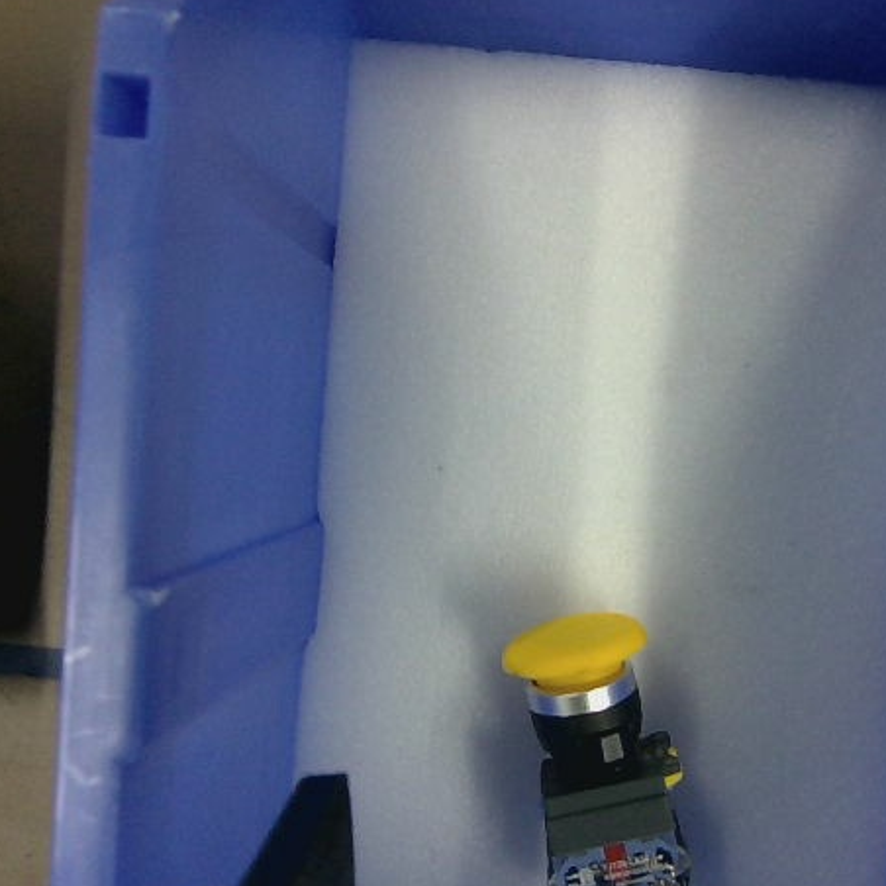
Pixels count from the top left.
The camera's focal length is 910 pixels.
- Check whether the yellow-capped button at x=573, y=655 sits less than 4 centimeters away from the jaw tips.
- no
